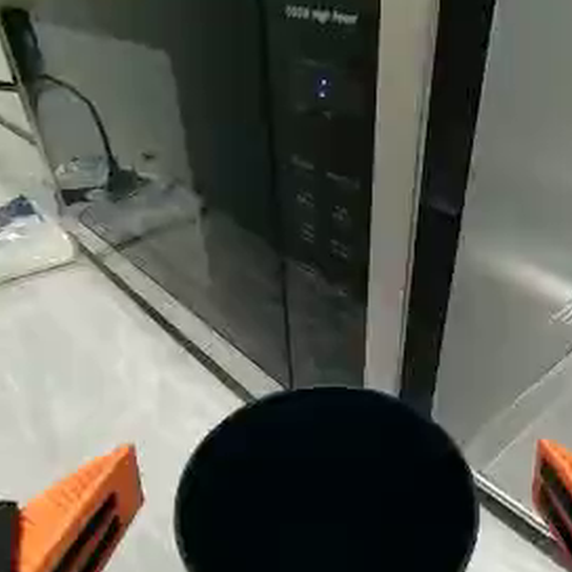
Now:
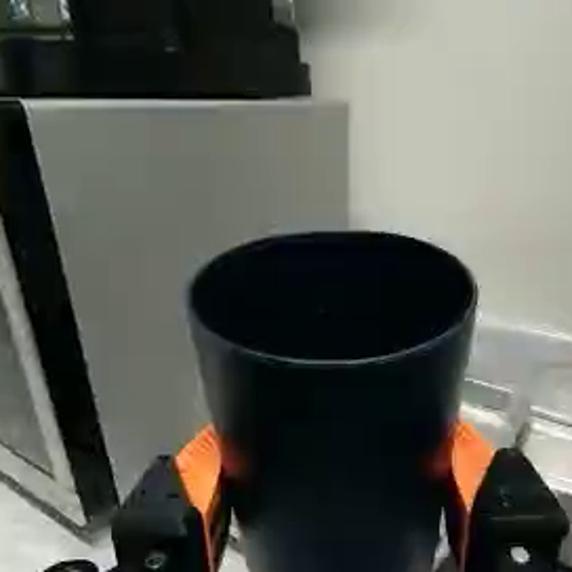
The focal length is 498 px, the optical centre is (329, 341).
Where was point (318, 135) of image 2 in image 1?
out of view
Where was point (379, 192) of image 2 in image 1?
out of view
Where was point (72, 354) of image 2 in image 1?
[440, 300]
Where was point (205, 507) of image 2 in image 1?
moved
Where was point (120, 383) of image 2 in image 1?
[469, 338]
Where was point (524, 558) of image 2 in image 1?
on the gripper
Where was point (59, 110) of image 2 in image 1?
out of view
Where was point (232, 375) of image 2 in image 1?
moved
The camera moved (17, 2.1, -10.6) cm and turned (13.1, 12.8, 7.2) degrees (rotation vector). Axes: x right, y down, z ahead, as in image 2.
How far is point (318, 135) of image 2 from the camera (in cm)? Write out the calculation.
Same point in image 1: out of view, so can't triangulate
Depth by eye ≈ 49.7 cm
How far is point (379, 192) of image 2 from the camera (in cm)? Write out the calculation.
Same point in image 1: out of view, so can't triangulate
Depth by eye ≈ 60.8 cm
